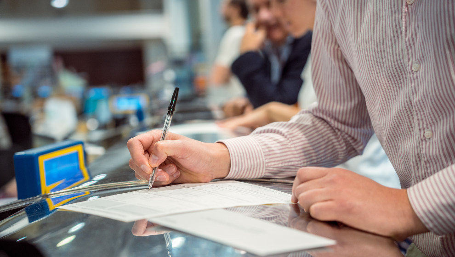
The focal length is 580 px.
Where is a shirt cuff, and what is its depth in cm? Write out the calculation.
Pixel: (245, 158)
Opposite edges: (236, 137), (253, 178)
Size in the image = √((253 - 236)² + (178 - 137)²) = 44 px
Physical size ≈ 6.8 cm
Depth = focal length × physical size / size in the image = 580 × 6.8 / 44 = 89.6 cm
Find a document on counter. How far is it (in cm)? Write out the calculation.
Pixel: (179, 200)
Opposite edges: (60, 208), (290, 195)
Size in the image = √((290 - 60)² + (208 - 195)²) = 230 px
Physical size ≈ 29.5 cm
Depth = focal length × physical size / size in the image = 580 × 29.5 / 230 = 74.4 cm
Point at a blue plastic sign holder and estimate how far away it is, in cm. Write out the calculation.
Pixel: (50, 169)
Opposite edges: (16, 179), (85, 158)
Size in the image = √((85 - 16)² + (179 - 158)²) = 72 px
Physical size ≈ 10.7 cm
Depth = focal length × physical size / size in the image = 580 × 10.7 / 72 = 86.2 cm
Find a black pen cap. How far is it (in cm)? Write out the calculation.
Pixel: (173, 102)
Opposite edges: (170, 114), (177, 86)
Size in the image = √((177 - 170)² + (114 - 86)²) = 29 px
Physical size ≈ 4.2 cm
Depth = focal length × physical size / size in the image = 580 × 4.2 / 29 = 84.0 cm
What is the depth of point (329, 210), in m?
0.673
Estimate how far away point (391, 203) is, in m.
0.679
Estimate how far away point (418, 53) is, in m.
0.764
